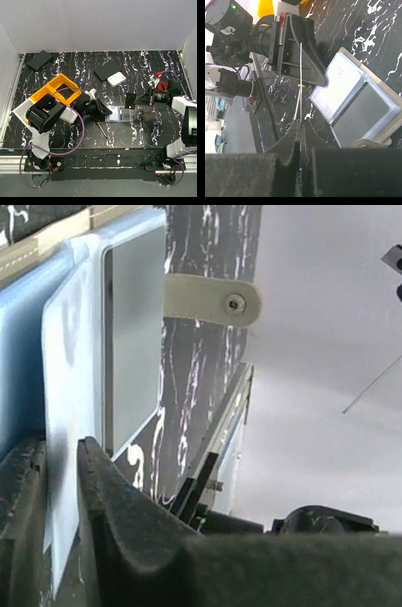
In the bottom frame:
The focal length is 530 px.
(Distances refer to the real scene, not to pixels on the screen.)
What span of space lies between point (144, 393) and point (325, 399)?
0.511 meters

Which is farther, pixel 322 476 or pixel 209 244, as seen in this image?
pixel 322 476

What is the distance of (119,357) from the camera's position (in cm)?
19.6

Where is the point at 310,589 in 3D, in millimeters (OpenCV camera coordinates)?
(6, 11, 35)

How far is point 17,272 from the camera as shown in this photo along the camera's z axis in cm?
13.3

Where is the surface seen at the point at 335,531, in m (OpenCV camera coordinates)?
(0.104, 0.101, 0.467)

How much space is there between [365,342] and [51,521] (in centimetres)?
57.9

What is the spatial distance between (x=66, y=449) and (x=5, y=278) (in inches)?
1.96

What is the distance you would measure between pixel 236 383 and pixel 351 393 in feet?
0.492

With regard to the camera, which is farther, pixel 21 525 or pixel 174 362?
pixel 174 362

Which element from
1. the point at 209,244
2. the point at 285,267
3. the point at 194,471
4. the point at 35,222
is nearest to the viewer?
the point at 35,222

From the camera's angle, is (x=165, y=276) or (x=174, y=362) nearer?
(x=165, y=276)

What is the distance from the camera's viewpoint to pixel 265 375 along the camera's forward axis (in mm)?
718

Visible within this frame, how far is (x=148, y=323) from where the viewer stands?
0.221 meters

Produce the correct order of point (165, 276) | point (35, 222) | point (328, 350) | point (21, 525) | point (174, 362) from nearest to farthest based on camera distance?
point (21, 525)
point (35, 222)
point (165, 276)
point (174, 362)
point (328, 350)

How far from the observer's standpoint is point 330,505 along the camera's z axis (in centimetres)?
79.1

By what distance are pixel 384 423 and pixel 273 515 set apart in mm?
217

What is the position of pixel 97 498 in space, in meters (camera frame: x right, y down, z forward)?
(-0.019, 0.017, 0.094)

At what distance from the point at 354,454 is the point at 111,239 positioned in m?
0.623

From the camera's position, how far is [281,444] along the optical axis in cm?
76.4

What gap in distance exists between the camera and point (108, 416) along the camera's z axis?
0.199 m

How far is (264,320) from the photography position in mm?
674

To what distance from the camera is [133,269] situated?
0.192m
